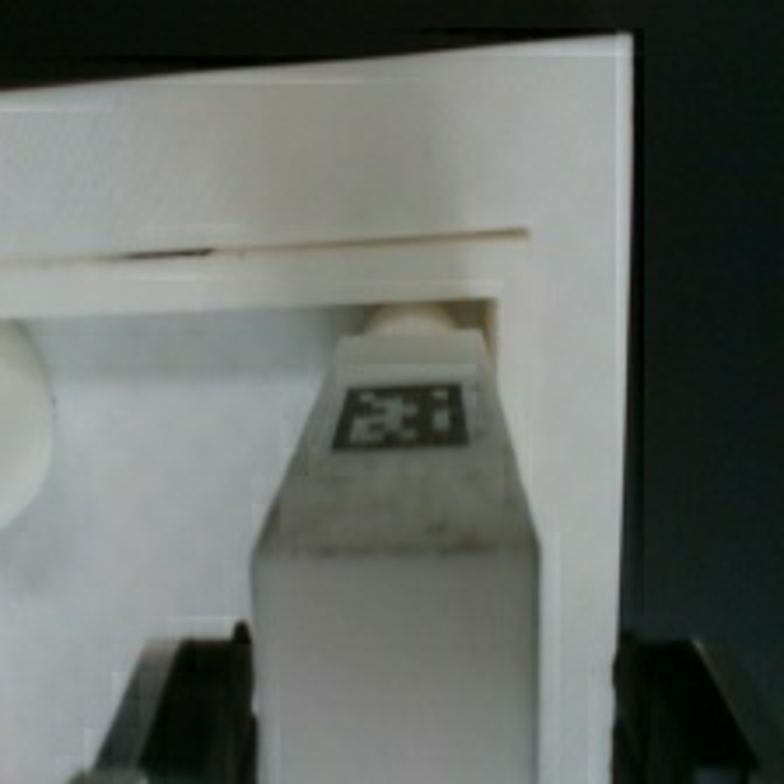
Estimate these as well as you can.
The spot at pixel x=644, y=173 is 0 millimeters above the work surface.
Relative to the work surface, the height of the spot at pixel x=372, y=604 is 89 millimeters.
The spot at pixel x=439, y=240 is 27 millimeters above the work surface.
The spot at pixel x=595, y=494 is 27 millimeters above the work surface.
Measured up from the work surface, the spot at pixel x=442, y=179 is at 28 millimeters.
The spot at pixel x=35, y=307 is 27 millimeters above the work surface.
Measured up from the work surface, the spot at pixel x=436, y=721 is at 89 millimeters.
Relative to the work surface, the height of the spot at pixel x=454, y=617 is 89 millimeters.
